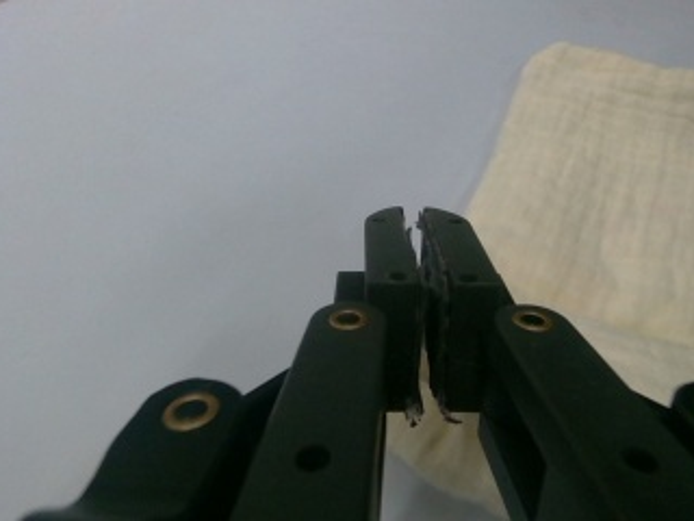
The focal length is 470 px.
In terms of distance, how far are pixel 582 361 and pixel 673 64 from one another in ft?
0.789

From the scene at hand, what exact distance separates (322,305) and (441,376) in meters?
0.079

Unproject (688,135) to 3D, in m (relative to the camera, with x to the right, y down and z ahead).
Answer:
(0.152, -0.056, 0.197)

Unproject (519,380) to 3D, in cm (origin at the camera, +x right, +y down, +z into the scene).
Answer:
(2.4, 1.7, 6.5)

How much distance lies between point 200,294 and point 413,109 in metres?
0.123

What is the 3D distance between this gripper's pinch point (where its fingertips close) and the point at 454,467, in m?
0.067

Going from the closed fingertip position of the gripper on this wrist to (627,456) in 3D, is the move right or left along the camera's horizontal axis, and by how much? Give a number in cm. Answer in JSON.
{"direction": "right", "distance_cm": 1.9}

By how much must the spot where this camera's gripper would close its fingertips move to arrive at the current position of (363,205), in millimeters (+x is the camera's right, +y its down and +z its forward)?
(-6, -17, 77)

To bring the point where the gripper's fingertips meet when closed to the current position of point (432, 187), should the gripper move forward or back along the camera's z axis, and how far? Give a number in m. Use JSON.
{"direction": "forward", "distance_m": 0.078}

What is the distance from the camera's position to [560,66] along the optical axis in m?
0.226

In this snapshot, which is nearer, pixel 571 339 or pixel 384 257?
pixel 571 339

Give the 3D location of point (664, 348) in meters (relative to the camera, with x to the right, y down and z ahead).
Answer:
(0.096, 0.027, 0.135)

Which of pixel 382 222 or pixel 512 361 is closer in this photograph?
pixel 512 361

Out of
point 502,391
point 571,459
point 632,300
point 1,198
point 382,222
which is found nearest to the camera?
point 571,459

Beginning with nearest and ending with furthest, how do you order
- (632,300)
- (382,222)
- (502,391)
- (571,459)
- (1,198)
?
(571,459)
(502,391)
(382,222)
(632,300)
(1,198)

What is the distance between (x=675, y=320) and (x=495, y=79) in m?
0.136

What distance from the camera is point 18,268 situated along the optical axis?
177 mm

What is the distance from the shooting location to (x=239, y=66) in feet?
0.780

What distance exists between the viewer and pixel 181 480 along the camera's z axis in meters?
0.052

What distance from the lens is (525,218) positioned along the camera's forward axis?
172 mm

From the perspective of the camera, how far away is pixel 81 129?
218mm

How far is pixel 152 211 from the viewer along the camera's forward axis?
18.8 cm

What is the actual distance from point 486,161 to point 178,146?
131 mm

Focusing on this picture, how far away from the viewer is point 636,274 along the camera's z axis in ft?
0.520

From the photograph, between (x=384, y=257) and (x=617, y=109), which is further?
(x=617, y=109)

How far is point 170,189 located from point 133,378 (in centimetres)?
7.8

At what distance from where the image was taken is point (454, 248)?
93mm
